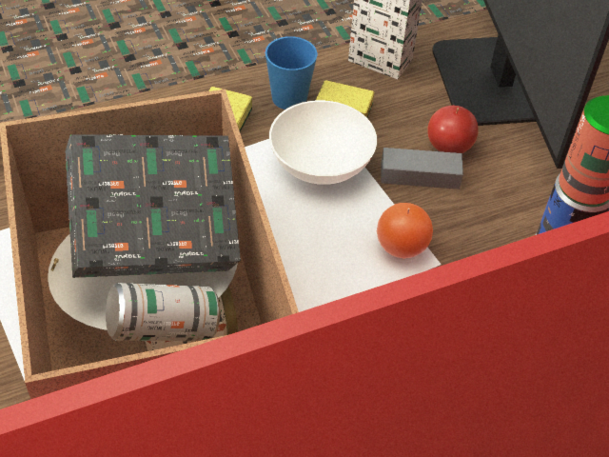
For the cup located at (290,81) and the can located at (162,312), whose distance to the camera is larger?
1: the cup 2: the can
Answer: 1
What is the distance between the camera and the block located at (422,168)?
1: 6.66 meters 2: 1.46 meters 3: 3.12 meters
Answer: 2
Find the difference in distance from the camera, the spot at (394,171) versus the spot at (143,234).
1: 0.99 meters 2: 0.18 meters 3: 0.32 meters 4: 0.56 meters
Answer: 3
Looking at this photo, what's the depth of the bowl located at (323,141)?
1: 2.36 meters 2: 1.53 meters
Answer: 2
Distance of the spot at (343,33) from the lens?
1: 1.34 meters 2: 2.73 meters 3: 11.33 meters 4: 5.56 meters
Answer: 2
How far is the spot at (326,149) from me, looking through this camera?
1: 1.52 meters 2: 3.08 meters
Answer: 1
Estimate the camera's range to the spot at (79,295).
1: 1.21 meters 2: 0.79 meters 3: 0.51 meters
Answer: 1
What's the range from the camera to the spot at (377,66)?
1: 2.74 meters 2: 0.59 meters 3: 0.99 meters 4: 1.64 meters
Answer: 4
